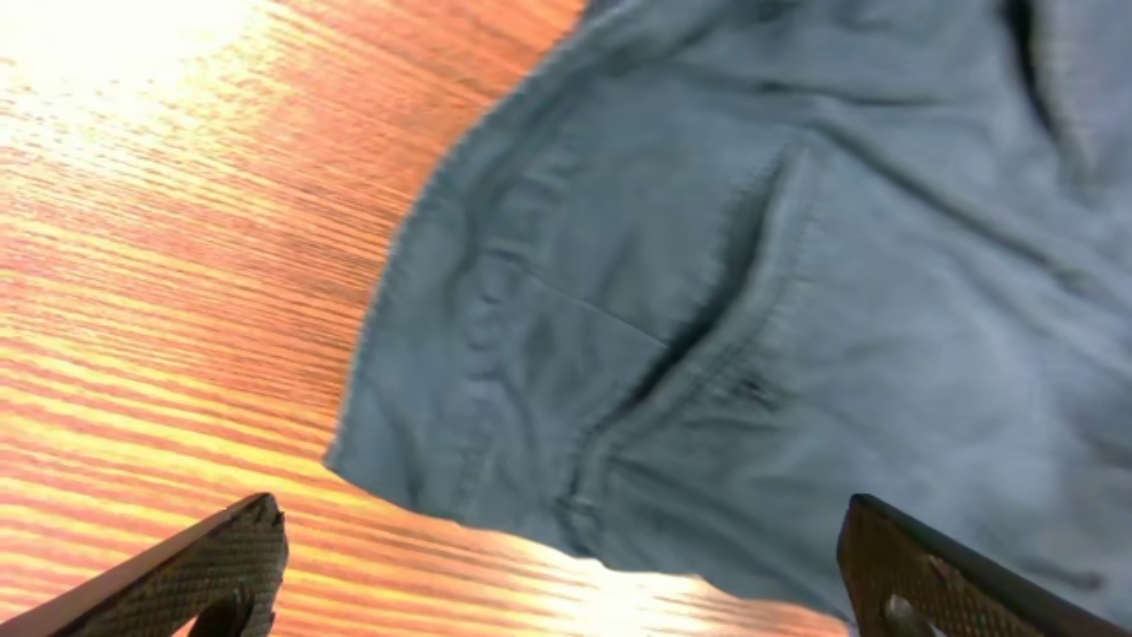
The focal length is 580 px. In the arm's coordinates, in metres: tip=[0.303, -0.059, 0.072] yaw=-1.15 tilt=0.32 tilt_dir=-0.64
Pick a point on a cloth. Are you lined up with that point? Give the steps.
Cloth: at (752, 306)
Spot straight below the gripper: (486, 348)
Offset right in the picture ≈ 0.092 m
Offset up in the picture ≈ 0.007 m
Picture right, in the arm's axes = (cos(yaw), sin(yaw)) = (cos(-1.15), sin(-1.15)) = (0.408, -0.913)
Picture up, in the arm's axes = (-sin(yaw), cos(yaw)) = (0.913, 0.408)
Move = offset right × picture right + offset up × picture up = 0.092 × (0.408, -0.913) + 0.007 × (0.913, 0.408) = (0.044, -0.081) m
Target = tip + move = (0.303, -0.059) + (0.044, -0.081) = (0.347, -0.140) m
Distance to move = √(0.044² + (-0.081)²) = 0.092 m
Lined up (within 0.02 m)? 0.092 ≥ 0.02, so no
